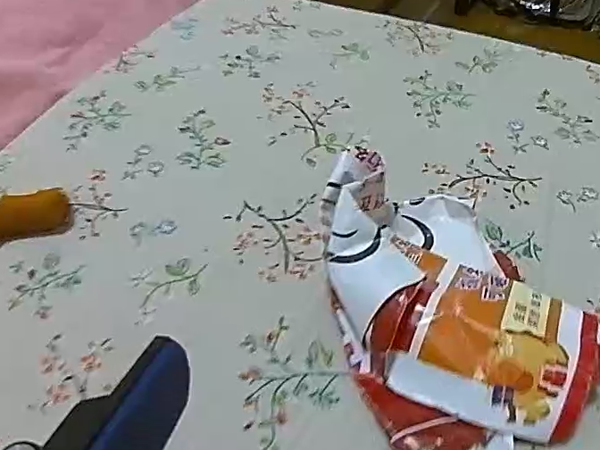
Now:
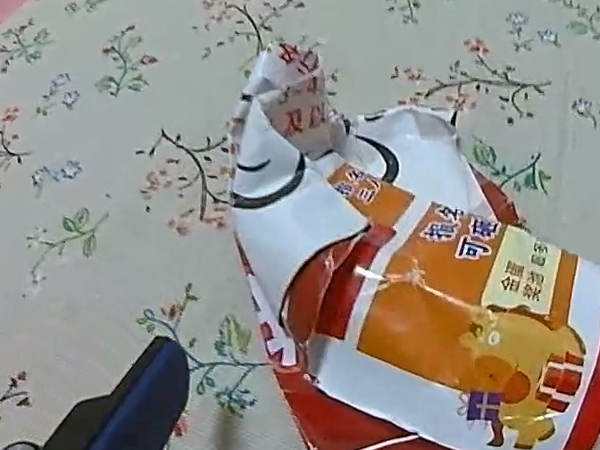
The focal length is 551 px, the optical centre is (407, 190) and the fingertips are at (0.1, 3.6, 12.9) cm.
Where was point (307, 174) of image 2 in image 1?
[382, 241]
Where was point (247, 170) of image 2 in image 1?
[341, 236]
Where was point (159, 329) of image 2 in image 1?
[259, 350]
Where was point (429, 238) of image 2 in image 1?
[461, 288]
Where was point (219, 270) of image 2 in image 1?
[305, 308]
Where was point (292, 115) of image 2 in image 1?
[365, 199]
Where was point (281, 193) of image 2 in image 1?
[366, 253]
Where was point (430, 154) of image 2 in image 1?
[457, 231]
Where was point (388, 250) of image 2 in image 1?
[437, 294]
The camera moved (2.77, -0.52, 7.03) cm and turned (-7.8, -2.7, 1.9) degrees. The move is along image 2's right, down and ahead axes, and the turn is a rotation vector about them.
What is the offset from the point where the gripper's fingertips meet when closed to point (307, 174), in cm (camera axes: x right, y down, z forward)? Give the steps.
Same point in image 1: (382, 241)
Lens distortion: small
Without the rotation = (382, 241) rotated by (7.8, 2.7, -1.9) degrees = (409, 166)
Shift in x = 409 - 307 = 102 px
Pixels from centre = 409 - 407 = 2 px
Depth = (focal length * move right - pixels from centre * move ahead) / shift = (551 * 2.77 - 2 * 7.03) / 102 = (1526.27 - 14.06) / 102 = 1512.21 / 102 = 14.8 cm
Right of the camera = (x - centre x) * depth / focal length = (307 - 407) * 14.8 / 551 = -2.7 cm
Down from the camera = (y - centre y) * depth / focal length = (174 - 190) * 14.8 / 551 = -0.4 cm
Offset = (right, down, depth) - fingertips = (-2.7, -0.4, 14.8) - (0.1, 3.6, 12.9) = (-2.8, -4.0, 1.9) cm
Between the fingers? no
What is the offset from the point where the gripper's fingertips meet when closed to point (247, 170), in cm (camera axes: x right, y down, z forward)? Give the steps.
Same point in image 1: (341, 236)
Lens distortion: small
Without the rotation = (341, 236) rotated by (7.8, 2.7, -1.9) degrees = (368, 163)
Shift in x = 368 - 247 = 121 px
Pixels from centre = 368 - 407 = -39 px
Depth = (focal length * move right - pixels from centre * move ahead) / shift = (551 * 2.77 - (-39) * 7.03) / 121 = (1526.27 - (-274.17)) / 121 = 1800.44 / 121 = 14.9 cm
Right of the camera ~ -4.5 cm
Down from the camera ~ -0.6 cm
Offset = (right, down, depth) - fingertips = (-4.5, -0.6, 14.9) - (0.1, 3.6, 12.9) = (-4.6, -4.2, 2.0) cm
Between the fingers? no
